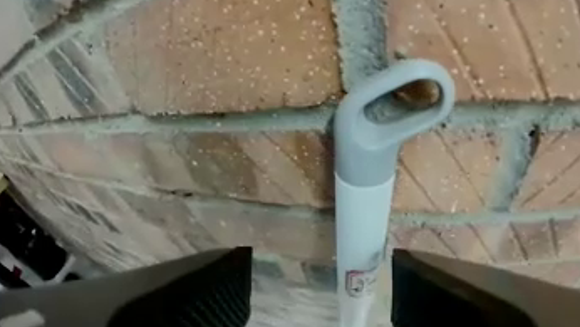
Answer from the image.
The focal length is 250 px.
Determine the length of the grey loop handle. Use centimetres. Number only.
4.5

Is the grey loop handle more than 4 cm in width?
no

